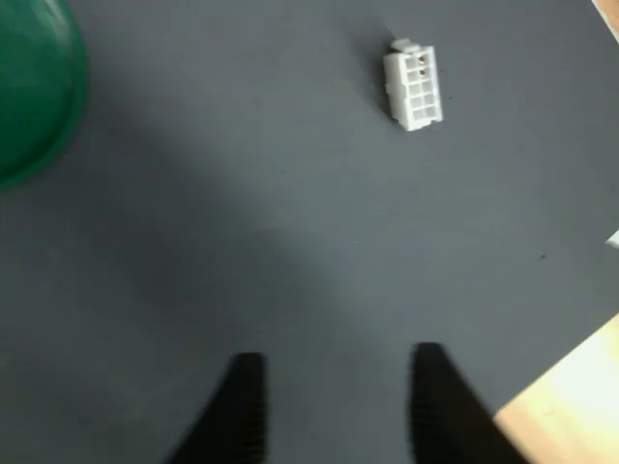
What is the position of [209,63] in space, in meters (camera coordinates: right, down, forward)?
(-0.036, -0.059, 0.208)

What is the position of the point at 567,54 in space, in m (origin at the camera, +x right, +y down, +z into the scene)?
(0.098, -0.068, 0.226)

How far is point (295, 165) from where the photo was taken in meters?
0.22

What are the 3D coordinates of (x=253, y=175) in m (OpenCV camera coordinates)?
(-0.021, -0.021, 0.221)

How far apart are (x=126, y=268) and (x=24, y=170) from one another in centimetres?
4.9

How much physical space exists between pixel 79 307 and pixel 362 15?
151 mm

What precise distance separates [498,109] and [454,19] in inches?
1.50

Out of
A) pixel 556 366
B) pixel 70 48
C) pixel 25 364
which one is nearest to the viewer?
pixel 70 48

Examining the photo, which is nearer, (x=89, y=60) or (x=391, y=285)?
(x=89, y=60)

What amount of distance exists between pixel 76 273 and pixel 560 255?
0.19 meters

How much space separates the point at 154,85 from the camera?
20.8 centimetres

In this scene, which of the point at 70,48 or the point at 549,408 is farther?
the point at 549,408

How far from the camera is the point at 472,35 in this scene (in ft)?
0.72

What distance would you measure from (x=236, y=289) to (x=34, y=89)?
0.10 metres

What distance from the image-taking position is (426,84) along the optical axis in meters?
0.20

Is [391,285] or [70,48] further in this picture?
[391,285]

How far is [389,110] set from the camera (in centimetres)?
22.2

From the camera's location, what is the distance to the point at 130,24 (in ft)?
0.66

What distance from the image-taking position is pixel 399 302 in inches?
9.59

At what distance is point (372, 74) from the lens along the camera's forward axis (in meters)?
0.22

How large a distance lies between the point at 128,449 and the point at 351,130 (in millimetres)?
158

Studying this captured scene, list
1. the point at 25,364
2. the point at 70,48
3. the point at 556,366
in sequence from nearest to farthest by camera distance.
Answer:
the point at 70,48 < the point at 25,364 < the point at 556,366

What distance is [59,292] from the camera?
0.22 m
